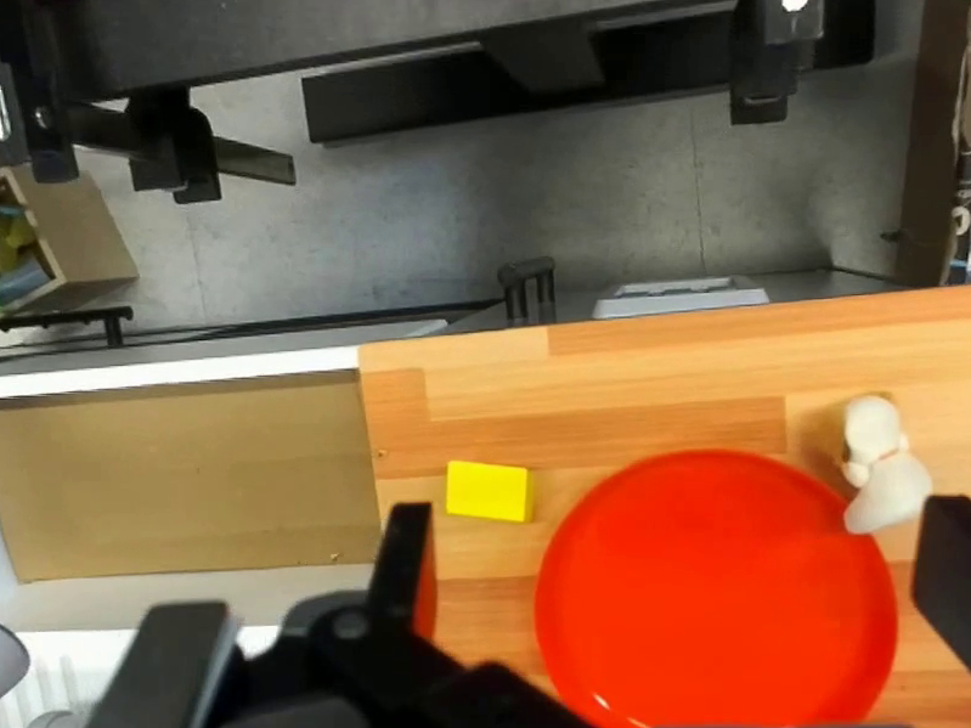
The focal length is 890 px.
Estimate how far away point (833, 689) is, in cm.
47.5
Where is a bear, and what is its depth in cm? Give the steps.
Position in the image: (887, 483)
Edges: (885, 398), (888, 527)
Size in pixels = sqrt((888 - 885)**2 + (527 - 398)**2) = 129 px
Physical size ~ 6.2 cm
Depth = focal length * physical size / size in pixels = 890 * 6.2 / 129 = 42.8 cm
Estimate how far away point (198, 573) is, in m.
0.640
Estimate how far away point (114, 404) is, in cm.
61.7
